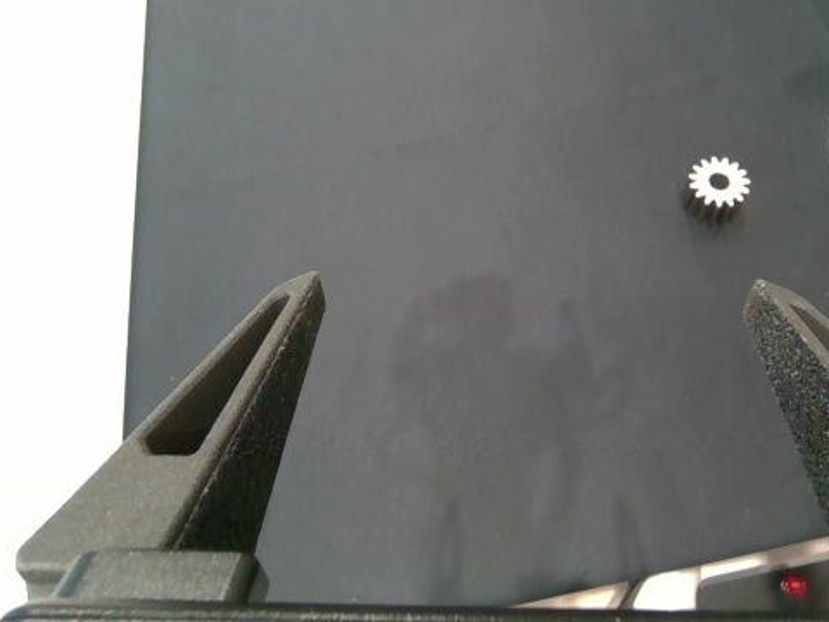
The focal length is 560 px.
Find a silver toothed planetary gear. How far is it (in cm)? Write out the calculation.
Pixel: (717, 190)
Edge pixels: (708, 220), (725, 158)
Apparent size = sqrt((725 - 708)**2 + (220 - 158)**2) = 64 px
Real size ~ 4.6 cm
Depth = focal length * real size / apparent size = 560 * 4.6 / 64 = 40.2 cm
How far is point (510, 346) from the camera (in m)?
0.395
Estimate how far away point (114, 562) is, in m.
0.062
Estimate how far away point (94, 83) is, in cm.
51.9
